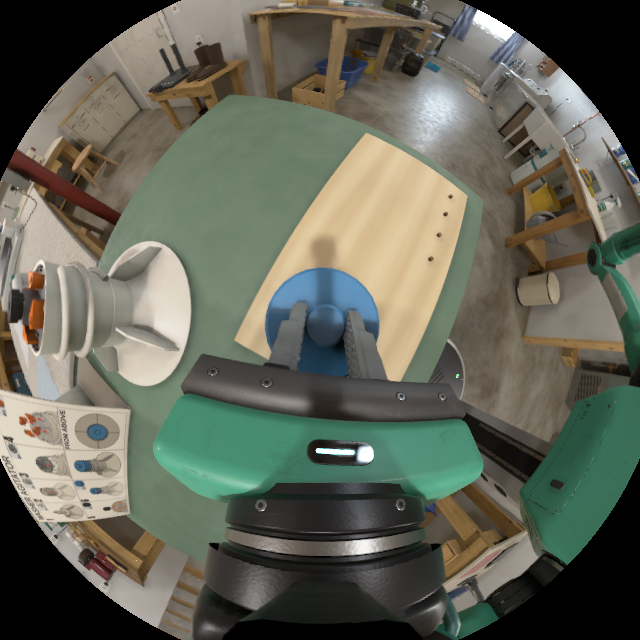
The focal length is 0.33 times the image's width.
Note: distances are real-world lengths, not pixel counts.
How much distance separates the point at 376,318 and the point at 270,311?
8.9 cm

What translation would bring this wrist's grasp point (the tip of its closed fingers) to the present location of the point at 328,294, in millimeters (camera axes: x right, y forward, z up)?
(3, 7, 19)

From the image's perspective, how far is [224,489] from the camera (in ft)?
0.13

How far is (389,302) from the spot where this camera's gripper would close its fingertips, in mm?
119

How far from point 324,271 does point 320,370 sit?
0.08 m

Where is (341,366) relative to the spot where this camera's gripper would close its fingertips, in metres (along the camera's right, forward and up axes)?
(0.014, 0.007, -0.041)

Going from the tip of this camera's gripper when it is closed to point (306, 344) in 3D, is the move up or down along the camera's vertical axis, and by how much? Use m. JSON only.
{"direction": "down", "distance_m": 0.022}

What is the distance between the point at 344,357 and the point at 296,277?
0.08 meters

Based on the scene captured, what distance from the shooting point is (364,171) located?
0.819 feet

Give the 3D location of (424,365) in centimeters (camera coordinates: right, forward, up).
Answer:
(14.5, 26.2, -6.3)

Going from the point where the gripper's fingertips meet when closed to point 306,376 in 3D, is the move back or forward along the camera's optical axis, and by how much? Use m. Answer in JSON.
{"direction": "back", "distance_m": 0.089}

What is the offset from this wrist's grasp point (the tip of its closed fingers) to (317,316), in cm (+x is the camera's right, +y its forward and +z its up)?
(-0.6, -1.0, 0.1)

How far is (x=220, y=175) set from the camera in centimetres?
24.4

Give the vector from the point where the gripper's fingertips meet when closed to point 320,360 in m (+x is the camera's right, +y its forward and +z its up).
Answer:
(-0.004, 0.006, -0.035)

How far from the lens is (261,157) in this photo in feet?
0.82

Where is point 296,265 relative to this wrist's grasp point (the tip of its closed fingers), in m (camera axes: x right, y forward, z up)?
(-0.032, 0.078, 0.063)

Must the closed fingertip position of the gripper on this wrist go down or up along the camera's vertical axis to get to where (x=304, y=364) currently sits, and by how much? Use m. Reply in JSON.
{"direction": "down", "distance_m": 0.038}

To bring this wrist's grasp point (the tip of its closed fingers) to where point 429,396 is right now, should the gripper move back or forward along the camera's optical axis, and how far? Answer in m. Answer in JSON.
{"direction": "back", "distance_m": 0.091}

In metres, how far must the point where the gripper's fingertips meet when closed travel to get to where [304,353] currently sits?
0.03

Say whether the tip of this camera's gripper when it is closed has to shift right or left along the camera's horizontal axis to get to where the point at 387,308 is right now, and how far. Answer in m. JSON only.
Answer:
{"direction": "right", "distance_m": 0.079}
